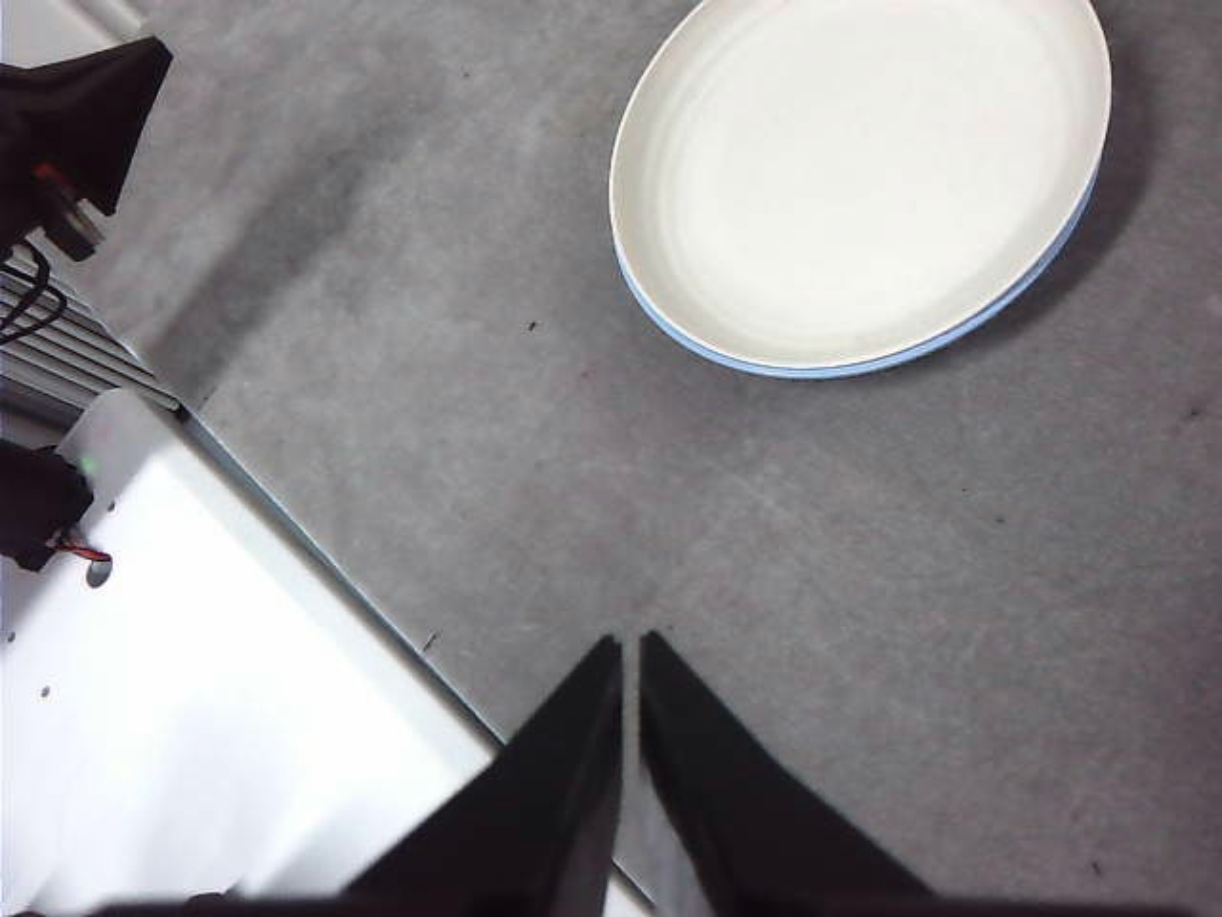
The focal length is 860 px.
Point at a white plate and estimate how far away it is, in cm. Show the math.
Location: (846, 176)
Opposite edges: (611, 188), (1089, 188)
Span in pixels = 1089 − 611 = 478 px
Actual span ≈ 19.7 cm
Depth = focal length × actual span ÷ span in pixels = 860 × 19.7 ÷ 478 = 35.4 cm
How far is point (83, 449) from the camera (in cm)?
51.9
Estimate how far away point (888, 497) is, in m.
0.329
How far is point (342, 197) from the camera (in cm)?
50.6
